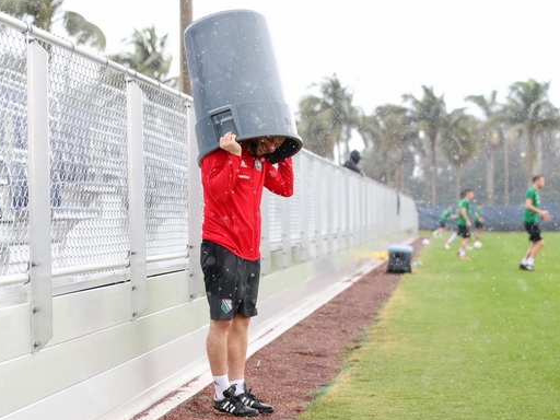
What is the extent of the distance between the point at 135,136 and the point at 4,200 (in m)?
2.04

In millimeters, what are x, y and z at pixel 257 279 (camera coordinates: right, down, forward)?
(-141, 436, 6147)

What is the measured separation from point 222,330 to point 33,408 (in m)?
1.68

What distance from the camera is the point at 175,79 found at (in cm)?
5559

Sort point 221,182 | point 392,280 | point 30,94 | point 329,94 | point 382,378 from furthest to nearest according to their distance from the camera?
point 329,94, point 392,280, point 382,378, point 221,182, point 30,94

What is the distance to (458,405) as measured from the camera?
20.2ft

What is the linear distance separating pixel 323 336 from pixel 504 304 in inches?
148

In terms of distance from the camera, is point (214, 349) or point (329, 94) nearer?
point (214, 349)

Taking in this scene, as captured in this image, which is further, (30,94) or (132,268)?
(132,268)

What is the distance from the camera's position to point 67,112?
5.24 metres

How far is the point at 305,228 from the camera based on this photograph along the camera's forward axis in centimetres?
1462

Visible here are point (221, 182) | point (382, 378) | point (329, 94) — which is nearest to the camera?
point (221, 182)

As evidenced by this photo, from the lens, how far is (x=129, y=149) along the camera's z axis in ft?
20.5

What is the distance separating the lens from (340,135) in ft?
261

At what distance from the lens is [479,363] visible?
7866 millimetres

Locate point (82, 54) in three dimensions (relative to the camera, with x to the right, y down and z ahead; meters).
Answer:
(-1.11, -0.88, 5.50)

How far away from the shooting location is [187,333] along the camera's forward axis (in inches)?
289

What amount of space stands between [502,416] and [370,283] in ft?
41.1

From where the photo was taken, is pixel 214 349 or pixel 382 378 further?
pixel 382 378

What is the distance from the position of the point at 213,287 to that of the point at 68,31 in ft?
121

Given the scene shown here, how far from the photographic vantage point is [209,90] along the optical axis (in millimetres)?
5942

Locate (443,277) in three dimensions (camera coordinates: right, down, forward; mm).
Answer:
(3190, 1313, 19117)

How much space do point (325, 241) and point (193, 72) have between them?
36.7 feet
